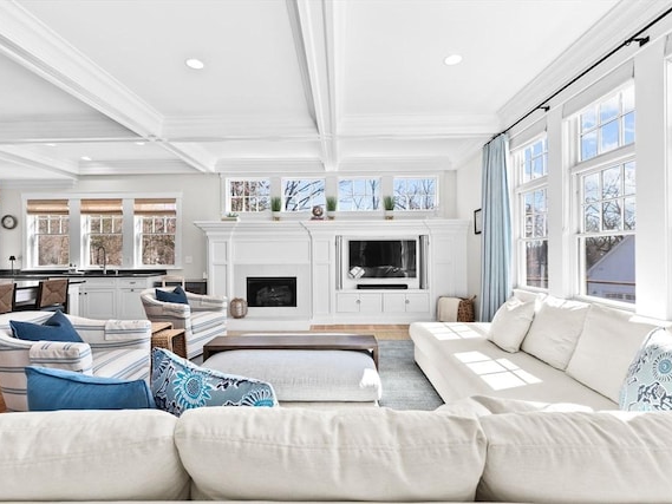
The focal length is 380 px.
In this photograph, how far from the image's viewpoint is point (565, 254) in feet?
10.6

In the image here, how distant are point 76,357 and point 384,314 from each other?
4.31 m

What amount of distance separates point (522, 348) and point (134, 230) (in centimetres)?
588

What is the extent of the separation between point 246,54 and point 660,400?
10.2 ft

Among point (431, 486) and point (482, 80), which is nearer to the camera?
point (431, 486)

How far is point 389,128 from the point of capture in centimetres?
420

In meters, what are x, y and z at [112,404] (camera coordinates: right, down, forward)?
(-0.63, 0.43, 1.07)

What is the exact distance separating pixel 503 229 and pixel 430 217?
2137 millimetres

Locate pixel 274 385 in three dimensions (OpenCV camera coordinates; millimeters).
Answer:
(-372, 811, 2304)

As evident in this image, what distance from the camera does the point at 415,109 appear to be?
3972 millimetres

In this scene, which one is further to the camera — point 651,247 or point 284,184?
point 284,184

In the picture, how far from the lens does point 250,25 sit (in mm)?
2464

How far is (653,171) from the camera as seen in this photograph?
2.26 meters

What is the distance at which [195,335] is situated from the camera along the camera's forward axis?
4.24m

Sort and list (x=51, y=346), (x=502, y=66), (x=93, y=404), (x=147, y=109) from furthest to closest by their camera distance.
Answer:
(x=147, y=109), (x=502, y=66), (x=51, y=346), (x=93, y=404)

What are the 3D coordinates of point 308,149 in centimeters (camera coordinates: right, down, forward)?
(-38, -146, 538)

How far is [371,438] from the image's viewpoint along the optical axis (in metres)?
0.77

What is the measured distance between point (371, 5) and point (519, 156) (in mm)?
2576

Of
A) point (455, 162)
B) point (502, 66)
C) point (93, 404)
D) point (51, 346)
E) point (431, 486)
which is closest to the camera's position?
point (431, 486)

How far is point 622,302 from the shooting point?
9.14 ft

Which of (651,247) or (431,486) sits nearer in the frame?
(431,486)

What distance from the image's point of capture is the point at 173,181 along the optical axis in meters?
6.18

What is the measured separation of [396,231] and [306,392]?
3.93m
